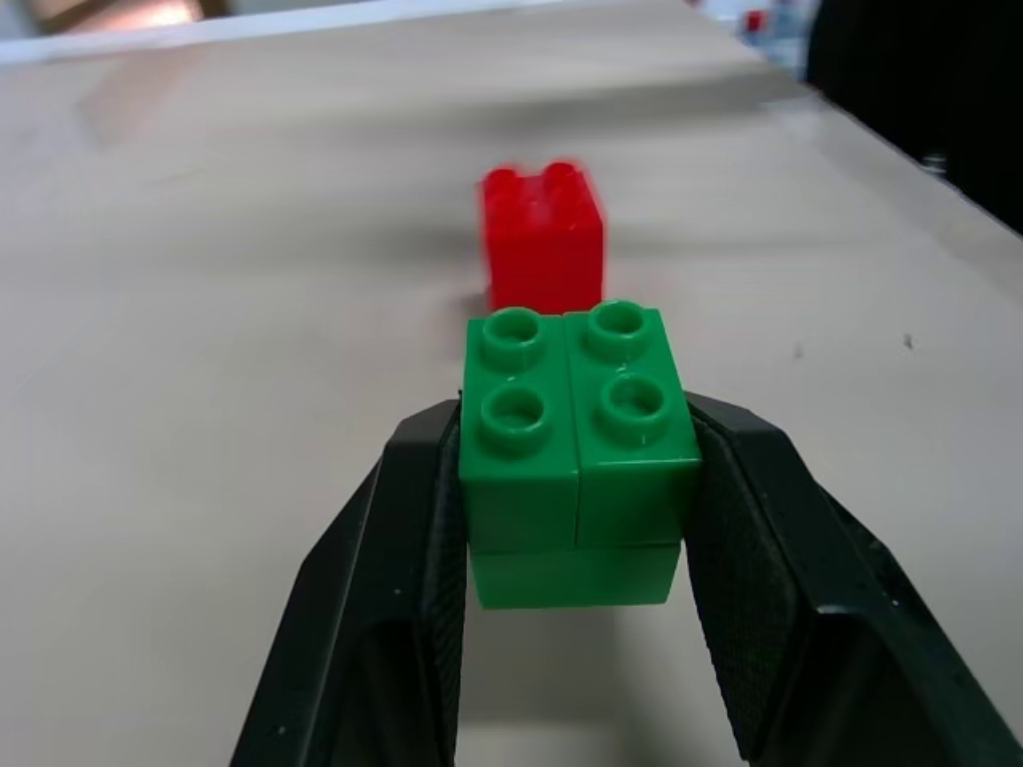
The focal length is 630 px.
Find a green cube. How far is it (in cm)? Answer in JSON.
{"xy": [520, 462], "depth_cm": 8.0}
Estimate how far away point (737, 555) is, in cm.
6.9
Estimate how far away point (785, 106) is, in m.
0.291
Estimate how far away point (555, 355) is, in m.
0.093
